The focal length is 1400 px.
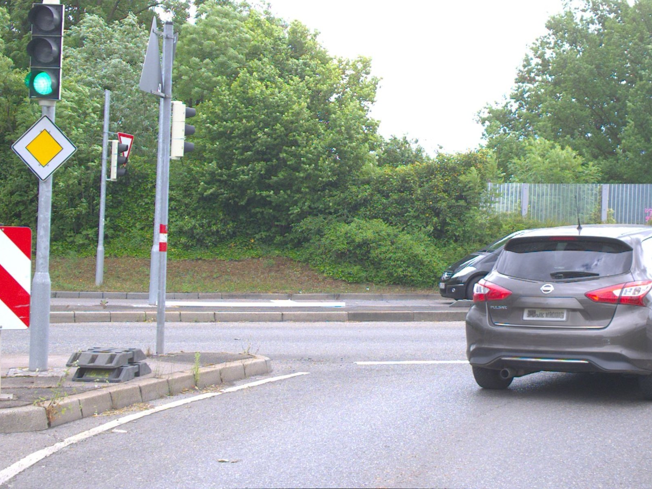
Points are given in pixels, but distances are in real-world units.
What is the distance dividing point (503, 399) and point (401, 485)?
4.10 metres

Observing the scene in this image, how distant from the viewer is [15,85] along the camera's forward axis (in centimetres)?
3320

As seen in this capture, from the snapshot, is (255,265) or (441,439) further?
(255,265)

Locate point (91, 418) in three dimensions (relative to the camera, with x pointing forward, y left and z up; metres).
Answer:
(10.34, 1.74, -1.28)

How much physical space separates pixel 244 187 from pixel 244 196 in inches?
10.4

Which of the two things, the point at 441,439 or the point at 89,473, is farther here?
the point at 441,439

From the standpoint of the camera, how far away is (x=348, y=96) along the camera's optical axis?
3410cm

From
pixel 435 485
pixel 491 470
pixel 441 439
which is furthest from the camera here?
pixel 441 439

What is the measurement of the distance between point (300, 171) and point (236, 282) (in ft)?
10.3

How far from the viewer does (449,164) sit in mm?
32572

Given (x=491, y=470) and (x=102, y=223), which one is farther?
(x=102, y=223)

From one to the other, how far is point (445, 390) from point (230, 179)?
2057 cm

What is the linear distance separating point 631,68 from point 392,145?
26235 millimetres

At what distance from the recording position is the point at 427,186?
32.4 meters

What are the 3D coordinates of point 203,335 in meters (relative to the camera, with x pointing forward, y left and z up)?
(18.40, 1.61, -1.18)

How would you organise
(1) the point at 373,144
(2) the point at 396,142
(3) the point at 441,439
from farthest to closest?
(2) the point at 396,142
(1) the point at 373,144
(3) the point at 441,439

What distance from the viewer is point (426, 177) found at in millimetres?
32425

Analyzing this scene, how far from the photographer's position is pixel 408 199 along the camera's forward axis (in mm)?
32425

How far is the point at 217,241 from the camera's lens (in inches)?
1293

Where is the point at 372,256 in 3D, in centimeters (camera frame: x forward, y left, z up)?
(3183, -106, -28)

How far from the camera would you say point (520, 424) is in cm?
1080

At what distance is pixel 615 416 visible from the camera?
37.1 ft

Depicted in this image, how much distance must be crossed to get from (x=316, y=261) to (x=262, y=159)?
2.64m
